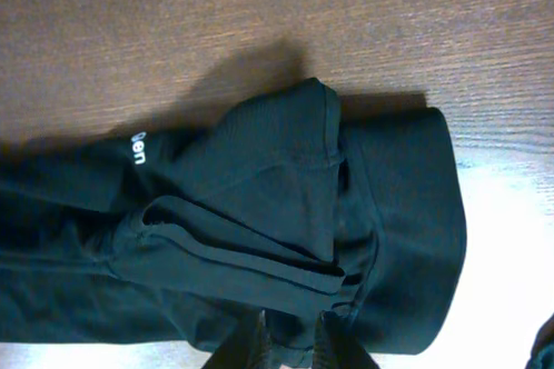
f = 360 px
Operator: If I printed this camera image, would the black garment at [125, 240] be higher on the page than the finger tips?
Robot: Yes.
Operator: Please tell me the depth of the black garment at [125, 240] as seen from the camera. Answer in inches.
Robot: 9.5 in.
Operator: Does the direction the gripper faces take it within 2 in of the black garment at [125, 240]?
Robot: No.
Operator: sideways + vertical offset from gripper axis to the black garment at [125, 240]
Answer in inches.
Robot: 4.4 in left and 2.2 in down.
